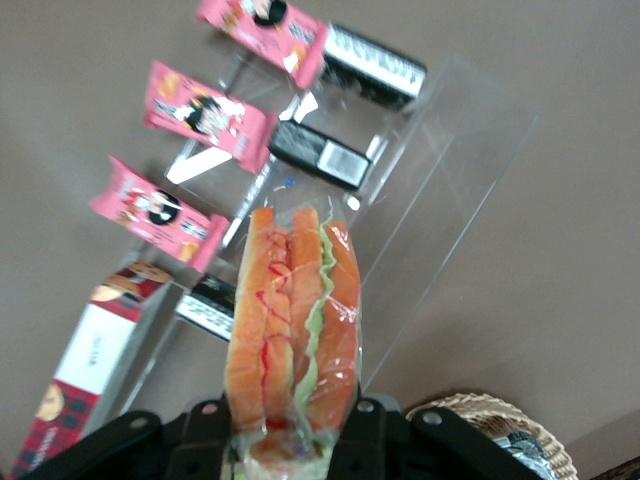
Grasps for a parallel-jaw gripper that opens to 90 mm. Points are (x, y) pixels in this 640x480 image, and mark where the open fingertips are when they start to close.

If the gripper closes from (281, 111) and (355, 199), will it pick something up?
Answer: Yes

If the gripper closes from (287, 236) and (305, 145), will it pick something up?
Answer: No

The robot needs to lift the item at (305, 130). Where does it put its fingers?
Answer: [[304, 188], [332, 126]]

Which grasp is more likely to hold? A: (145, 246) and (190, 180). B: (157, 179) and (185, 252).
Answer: A

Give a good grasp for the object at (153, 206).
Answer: [[156, 257], [186, 174]]

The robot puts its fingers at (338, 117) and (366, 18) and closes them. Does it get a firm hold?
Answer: Yes

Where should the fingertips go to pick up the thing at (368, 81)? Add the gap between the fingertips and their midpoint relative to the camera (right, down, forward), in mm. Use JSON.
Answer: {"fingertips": [[324, 108], [414, 42]], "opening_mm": 86, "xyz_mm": [35, -128, 297]}

